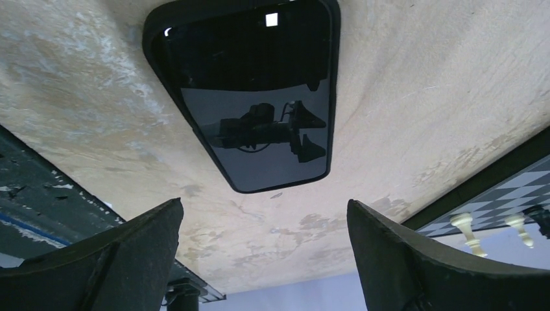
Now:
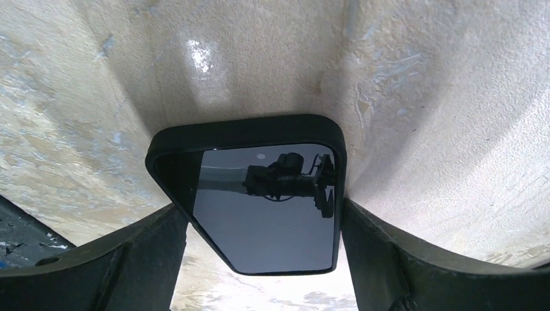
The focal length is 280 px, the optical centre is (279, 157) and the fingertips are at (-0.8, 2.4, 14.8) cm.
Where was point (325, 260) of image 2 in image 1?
[320, 167]
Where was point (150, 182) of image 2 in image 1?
[162, 91]
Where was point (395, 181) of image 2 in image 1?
[391, 70]
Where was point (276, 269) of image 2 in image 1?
[275, 183]
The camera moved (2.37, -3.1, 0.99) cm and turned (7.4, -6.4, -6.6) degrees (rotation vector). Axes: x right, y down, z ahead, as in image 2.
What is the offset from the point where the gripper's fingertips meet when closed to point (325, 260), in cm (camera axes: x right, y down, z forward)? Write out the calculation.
In image 1: (320, 167)
Lens distortion: small
Corrected for the turn = (320, 167) rotated by (-7.4, 6.4, 6.6) degrees = (350, 211)
Disparity in y = 211 - 260 = -49 px
Pixels from centre = 211 - 157 = 54 px
Depth = (focal length * move down - pixels from centre * move ahead) / disparity = (280 * (-3.1) - 54 * 0.99) / (-49) = (-868 - 53.46) / (-49) = -921.46 / (-49) = 18.8 cm
Right of the camera = (x - centre x) * depth / focal length = (325 - 279) * 18.8 / 280 = 3.1 cm
Down from the camera = (y - centre y) * depth / focal length = (260 - 157) * 18.8 / 280 = 6.9 cm
Offset = (right, down, depth) - fingertips = (3.1, 6.9, 18.8) - (-0.8, 2.4, 14.8) = (3.9, 4.5, 4.0) cm
Is that point where the fingertips would close? no
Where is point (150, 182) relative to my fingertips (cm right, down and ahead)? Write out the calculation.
In image 1: (162, 91)
Lens distortion: small
Corrected for the turn = (162, 91) rotated by (-7.4, 6.4, 6.6) degrees = (205, 120)
Disparity in y = 120 - 182 = -62 px
Pixels from centre = 120 - 157 = -37 px
Depth = (focal length * move down - pixels from centre * move ahead) / disparity = (280 * (-3.1) - (-37) * 0.99) / (-62) = (-868 - (-36.63)) / (-62) = -831.37 / (-62) = 13.4 cm
Right of the camera = (x - centre x) * depth / focal length = (150 - 279) * 13.4 / 280 = -6.2 cm
Down from the camera = (y - centre y) * depth / focal length = (182 - 157) * 13.4 / 280 = 1.2 cm
Offset = (right, down, depth) - fingertips = (-6.2, 1.2, 13.4) - (-0.8, 2.4, 14.8) = (-5.4, -1.2, -1.4) cm
Is that point where the fingertips would close? no
